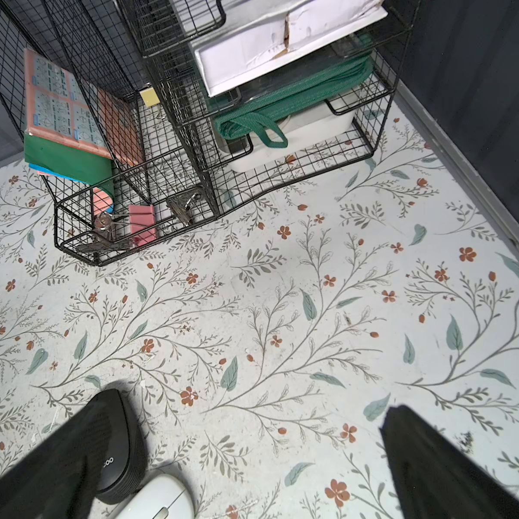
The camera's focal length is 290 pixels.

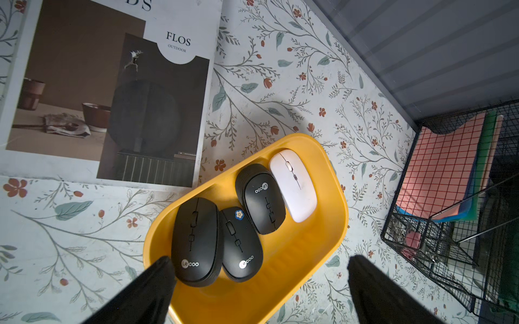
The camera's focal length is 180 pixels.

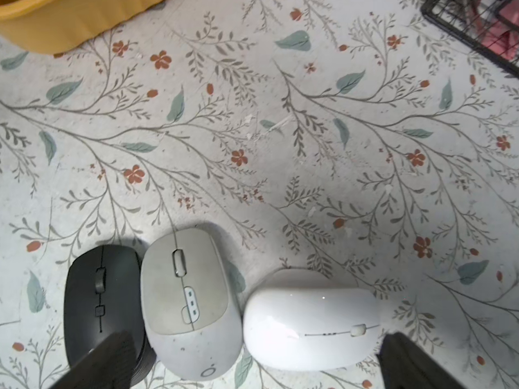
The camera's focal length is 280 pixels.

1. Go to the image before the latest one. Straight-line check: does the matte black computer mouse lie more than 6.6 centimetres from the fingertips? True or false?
True.
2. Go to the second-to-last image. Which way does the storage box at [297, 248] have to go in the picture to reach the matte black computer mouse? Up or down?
up
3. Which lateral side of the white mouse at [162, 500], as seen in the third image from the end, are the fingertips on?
right
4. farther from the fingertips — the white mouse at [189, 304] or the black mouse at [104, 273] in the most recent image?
black mouse
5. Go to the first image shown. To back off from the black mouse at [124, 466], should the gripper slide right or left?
right
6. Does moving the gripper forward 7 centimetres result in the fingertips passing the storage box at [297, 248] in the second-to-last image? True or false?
False.
